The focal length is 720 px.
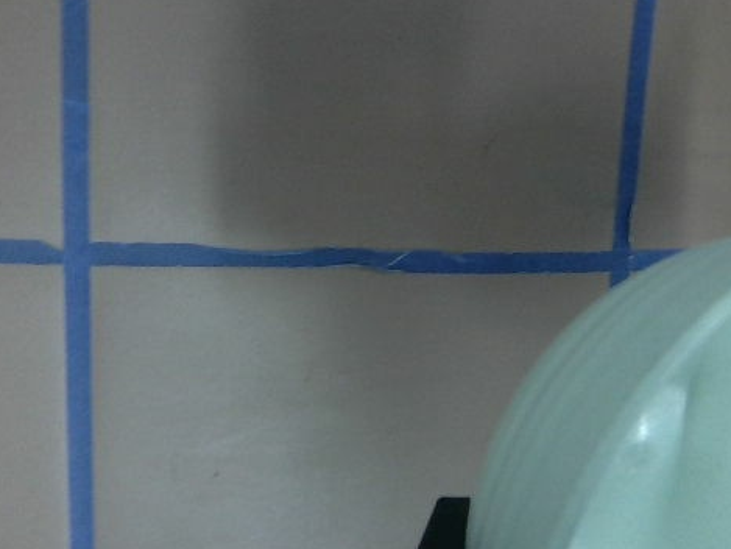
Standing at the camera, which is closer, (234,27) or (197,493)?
(234,27)

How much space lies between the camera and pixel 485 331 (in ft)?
1.109

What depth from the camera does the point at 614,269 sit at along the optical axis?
13.46 inches

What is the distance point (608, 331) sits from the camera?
12.0 cm

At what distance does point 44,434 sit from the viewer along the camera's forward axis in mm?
316

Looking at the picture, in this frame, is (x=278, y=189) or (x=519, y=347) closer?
(x=278, y=189)

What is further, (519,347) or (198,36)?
(519,347)

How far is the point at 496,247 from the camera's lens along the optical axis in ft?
1.090

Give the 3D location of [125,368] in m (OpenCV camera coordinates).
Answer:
(-0.102, 0.040, 0.317)

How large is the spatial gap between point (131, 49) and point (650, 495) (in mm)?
252

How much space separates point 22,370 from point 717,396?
270 mm

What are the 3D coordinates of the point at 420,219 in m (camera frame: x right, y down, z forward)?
(0.025, -0.025, 0.325)

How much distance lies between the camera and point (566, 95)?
0.325m

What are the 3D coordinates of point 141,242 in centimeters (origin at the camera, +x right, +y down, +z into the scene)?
(-9.3, -1.3, 30.9)

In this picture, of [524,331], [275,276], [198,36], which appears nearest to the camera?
[198,36]

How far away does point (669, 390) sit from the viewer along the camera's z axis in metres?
0.153

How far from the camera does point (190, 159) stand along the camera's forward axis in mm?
307

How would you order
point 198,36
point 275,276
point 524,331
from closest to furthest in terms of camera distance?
point 198,36, point 275,276, point 524,331

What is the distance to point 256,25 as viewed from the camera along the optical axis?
302mm

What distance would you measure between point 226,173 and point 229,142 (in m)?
0.013

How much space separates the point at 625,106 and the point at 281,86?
0.158 meters

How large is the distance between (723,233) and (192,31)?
26.3 centimetres

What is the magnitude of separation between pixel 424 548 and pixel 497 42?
0.242 meters
